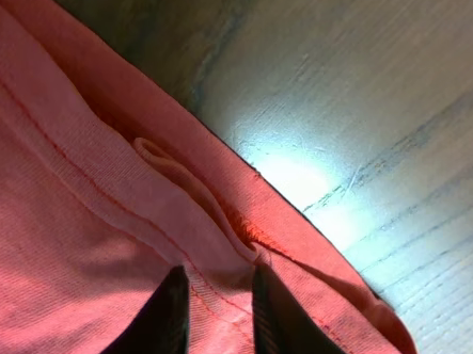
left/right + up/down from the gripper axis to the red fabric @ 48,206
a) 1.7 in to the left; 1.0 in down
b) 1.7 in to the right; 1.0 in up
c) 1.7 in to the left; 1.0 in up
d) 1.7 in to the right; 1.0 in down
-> c
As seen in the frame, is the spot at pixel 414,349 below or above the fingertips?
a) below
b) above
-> a
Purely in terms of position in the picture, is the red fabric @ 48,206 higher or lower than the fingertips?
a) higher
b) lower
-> a
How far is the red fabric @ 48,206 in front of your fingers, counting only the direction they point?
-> 0.2 in
